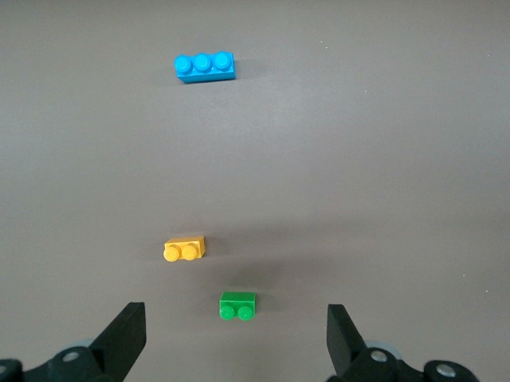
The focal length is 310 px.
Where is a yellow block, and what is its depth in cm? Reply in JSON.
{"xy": [179, 248], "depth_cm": 53.1}
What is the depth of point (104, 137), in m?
0.557
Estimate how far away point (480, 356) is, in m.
0.588
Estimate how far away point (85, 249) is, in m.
0.585
